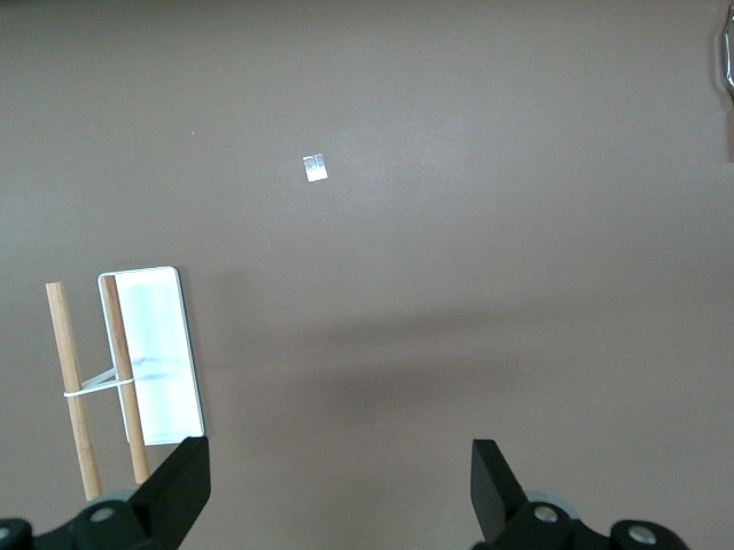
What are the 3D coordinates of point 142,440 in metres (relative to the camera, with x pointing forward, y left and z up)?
(0.502, 0.259, -0.183)

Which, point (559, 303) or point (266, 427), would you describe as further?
point (266, 427)

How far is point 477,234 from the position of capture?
55.6cm

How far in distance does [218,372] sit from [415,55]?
0.477m

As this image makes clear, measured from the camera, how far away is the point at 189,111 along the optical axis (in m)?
0.554

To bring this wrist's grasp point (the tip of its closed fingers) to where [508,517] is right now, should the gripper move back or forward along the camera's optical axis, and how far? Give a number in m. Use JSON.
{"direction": "back", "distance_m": 0.052}

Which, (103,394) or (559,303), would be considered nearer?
(559,303)

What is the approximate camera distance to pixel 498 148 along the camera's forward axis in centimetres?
54.2

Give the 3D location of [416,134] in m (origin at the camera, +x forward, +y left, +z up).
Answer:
(0.544, -0.057, 0.178)

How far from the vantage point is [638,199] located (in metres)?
0.542

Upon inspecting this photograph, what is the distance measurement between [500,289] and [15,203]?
0.643 m

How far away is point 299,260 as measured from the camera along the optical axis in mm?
571

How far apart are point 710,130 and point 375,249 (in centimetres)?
42.7

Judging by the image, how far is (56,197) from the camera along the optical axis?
57.7 cm

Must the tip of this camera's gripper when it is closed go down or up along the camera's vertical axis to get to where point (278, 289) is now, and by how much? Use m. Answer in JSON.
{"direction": "up", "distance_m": 0.050}

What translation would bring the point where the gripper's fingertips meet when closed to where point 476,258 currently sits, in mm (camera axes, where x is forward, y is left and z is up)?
(395, -144, 89)

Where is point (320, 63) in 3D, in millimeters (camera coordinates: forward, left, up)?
(539, 61, 264)

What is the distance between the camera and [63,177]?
57.3 centimetres

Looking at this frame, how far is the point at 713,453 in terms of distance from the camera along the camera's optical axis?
57.5 cm

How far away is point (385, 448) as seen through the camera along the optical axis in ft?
1.955

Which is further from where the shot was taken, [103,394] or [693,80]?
[103,394]

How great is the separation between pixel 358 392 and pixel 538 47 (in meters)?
0.482

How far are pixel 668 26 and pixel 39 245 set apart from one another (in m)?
0.831

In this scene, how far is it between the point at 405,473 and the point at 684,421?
0.369 meters

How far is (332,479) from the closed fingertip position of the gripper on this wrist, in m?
0.491
